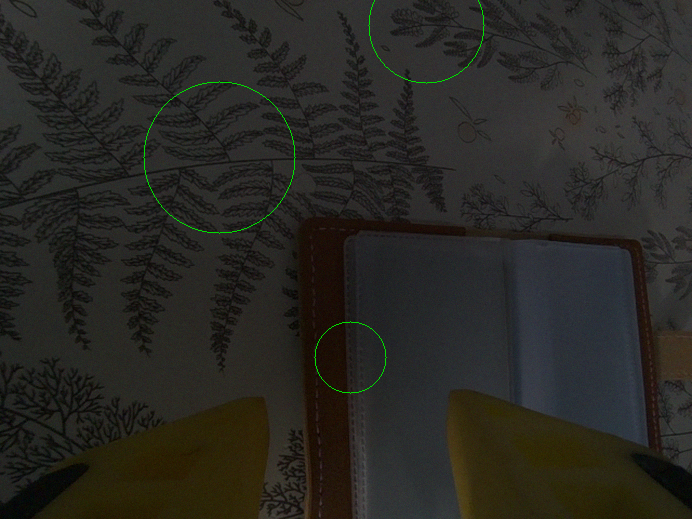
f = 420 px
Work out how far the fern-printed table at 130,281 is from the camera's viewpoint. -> 9.8 cm.
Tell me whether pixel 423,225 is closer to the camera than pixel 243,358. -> No.
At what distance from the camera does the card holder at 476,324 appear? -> 13.3 cm.
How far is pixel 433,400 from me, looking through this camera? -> 12.2 cm.
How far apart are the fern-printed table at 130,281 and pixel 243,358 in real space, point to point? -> 3.3 cm.
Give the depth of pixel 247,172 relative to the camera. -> 11.4 cm.
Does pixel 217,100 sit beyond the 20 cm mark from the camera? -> No.
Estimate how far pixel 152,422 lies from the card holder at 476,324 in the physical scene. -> 9.5 cm.
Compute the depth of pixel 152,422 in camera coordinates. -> 9.7 cm.
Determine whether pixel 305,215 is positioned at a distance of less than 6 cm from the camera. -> No.
